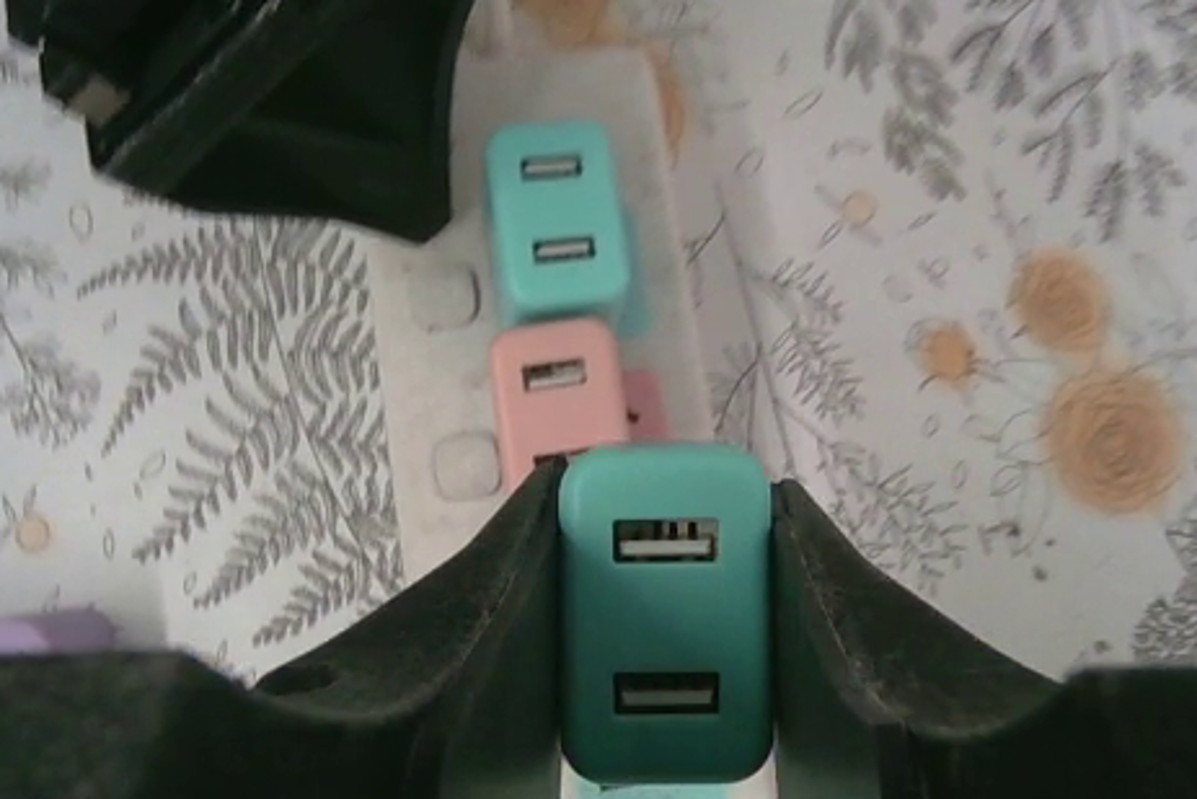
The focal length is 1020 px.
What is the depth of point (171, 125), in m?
0.164
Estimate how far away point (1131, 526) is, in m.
0.285
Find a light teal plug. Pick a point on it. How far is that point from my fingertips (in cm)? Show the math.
Where the fingertips would meet: at (673, 499), depth ≈ 14.9 cm
Light teal plug: at (665, 526), depth ≈ 12.0 cm
Forward = object depth − fingertip depth = 12.0 − 14.9 = -2.9 cm
Right of the fingertips ≈ -0.1 cm
Down from the fingertips ≈ 0.0 cm
Total distance = √(forward² + right² + down²) = √((-2.9)² + (-0.1)² + 0.0²) = 2.9 cm
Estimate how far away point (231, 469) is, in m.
0.265
